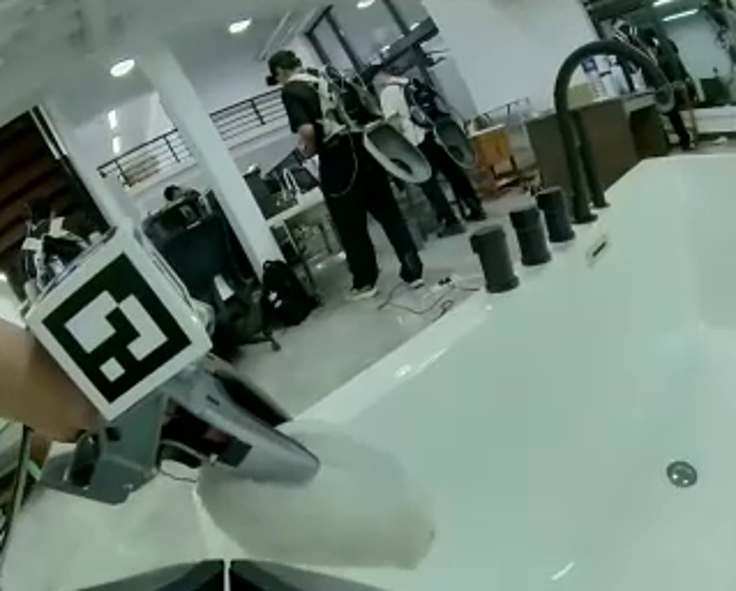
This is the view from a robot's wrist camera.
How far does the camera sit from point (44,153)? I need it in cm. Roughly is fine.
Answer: 218 cm
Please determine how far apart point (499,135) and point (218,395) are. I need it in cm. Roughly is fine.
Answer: 469 cm
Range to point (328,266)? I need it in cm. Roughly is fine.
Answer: 333 cm
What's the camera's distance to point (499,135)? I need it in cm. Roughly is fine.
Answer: 416 cm
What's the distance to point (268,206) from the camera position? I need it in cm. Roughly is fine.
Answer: 289 cm
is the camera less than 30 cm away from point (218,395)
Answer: Yes
